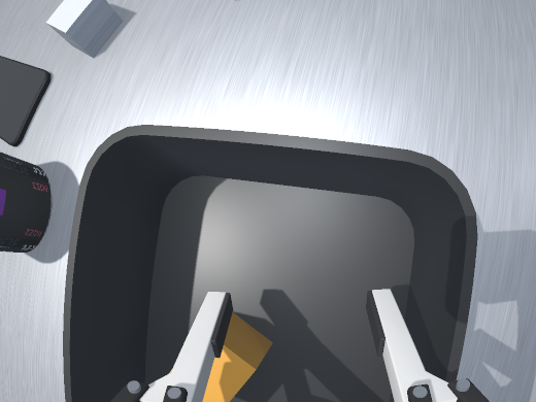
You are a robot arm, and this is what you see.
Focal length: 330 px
<question>you need to point at the cube at [85, 20] - up or down in your camera picture?</question>
<answer>Up</answer>
<question>What's the tool-frame vertical offset between the gripper's line and the can at [10, 202]?</question>
<answer>Up 3.6 cm</answer>
<question>On which side, left or right, of the fingers is the phone at [9, 97]?</question>
<answer>Left</answer>
<question>Which is in closer range of the fingertips, the spot at [390, 185] or the block at [232, 368]?</question>
<answer>The block at [232, 368]</answer>
<question>if the hand moves 9.8 cm straight ahead, does it still fall short of the phone at [9, 97]
Answer yes or no.</question>
<answer>Yes</answer>
